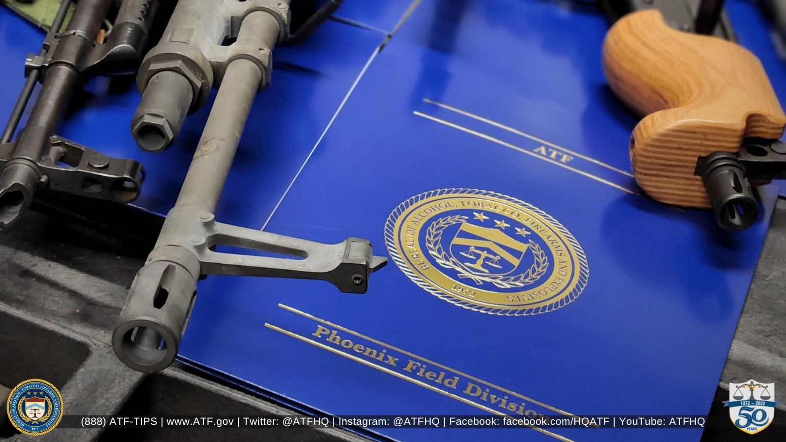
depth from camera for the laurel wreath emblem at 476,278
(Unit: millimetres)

493

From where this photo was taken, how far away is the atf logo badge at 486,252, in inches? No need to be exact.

20

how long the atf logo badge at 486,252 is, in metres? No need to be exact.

0.09

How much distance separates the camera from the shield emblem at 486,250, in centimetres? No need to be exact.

50

